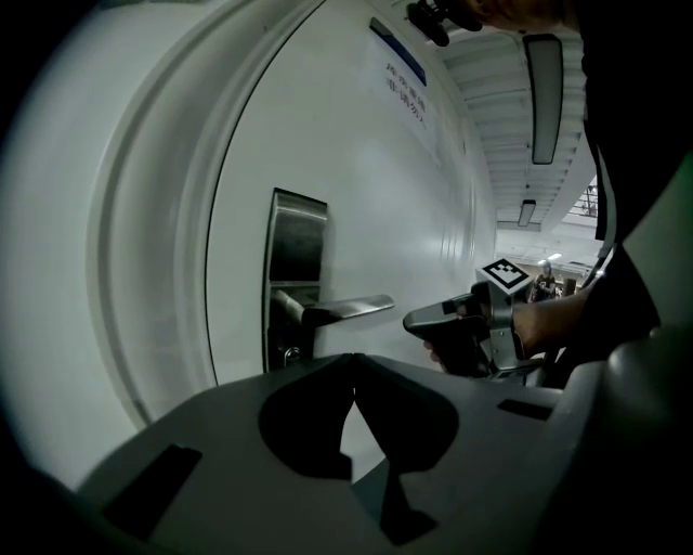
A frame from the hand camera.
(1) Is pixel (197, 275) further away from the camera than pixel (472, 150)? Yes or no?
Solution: No.
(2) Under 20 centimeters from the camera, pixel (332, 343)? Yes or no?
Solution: No.
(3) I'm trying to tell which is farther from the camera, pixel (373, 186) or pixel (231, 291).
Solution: pixel (373, 186)
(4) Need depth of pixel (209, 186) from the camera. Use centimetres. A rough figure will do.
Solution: 12
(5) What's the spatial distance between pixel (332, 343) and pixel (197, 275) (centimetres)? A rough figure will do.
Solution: 20
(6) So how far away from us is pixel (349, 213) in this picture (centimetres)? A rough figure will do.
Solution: 23
